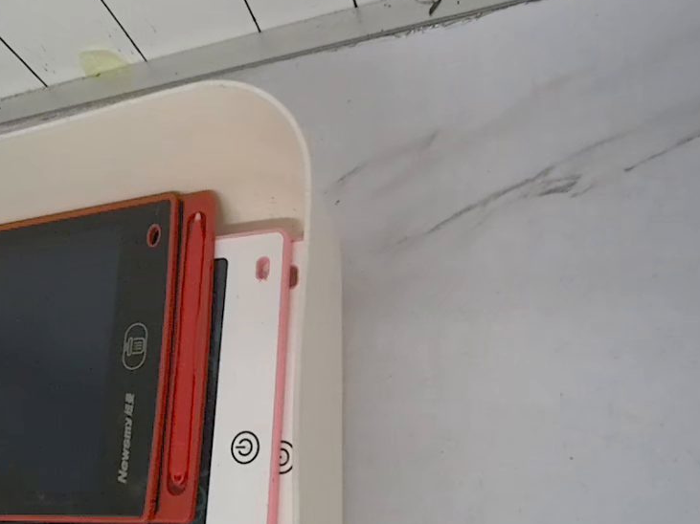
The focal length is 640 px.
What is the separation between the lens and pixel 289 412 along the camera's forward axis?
261 mm

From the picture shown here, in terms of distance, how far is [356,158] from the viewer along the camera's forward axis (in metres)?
0.314

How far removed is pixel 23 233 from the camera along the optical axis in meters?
0.324

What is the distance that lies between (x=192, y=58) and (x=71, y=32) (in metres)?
0.073

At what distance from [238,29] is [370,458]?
244mm

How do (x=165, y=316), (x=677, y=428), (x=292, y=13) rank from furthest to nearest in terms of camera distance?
(x=292, y=13) > (x=165, y=316) > (x=677, y=428)

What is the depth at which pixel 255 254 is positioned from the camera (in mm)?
292

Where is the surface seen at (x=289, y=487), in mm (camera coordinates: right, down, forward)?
(-25, 84, 250)

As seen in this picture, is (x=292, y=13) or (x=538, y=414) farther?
(x=292, y=13)

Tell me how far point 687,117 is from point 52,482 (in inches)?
11.85

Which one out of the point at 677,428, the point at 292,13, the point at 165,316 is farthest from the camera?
the point at 292,13

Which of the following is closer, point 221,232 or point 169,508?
point 169,508

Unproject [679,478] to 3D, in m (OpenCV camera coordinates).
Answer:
(0.109, 0.070, 0.230)

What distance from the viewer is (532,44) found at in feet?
1.032

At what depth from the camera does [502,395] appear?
25.5cm

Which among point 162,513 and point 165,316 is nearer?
point 162,513

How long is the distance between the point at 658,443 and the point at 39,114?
1.272 feet

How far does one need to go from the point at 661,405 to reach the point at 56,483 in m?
0.244

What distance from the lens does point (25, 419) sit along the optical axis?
28.3 cm

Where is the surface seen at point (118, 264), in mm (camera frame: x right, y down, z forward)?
(-114, 1, 302)

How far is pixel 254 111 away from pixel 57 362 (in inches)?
5.75

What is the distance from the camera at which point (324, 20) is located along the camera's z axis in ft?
1.223

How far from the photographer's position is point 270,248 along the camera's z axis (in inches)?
11.52
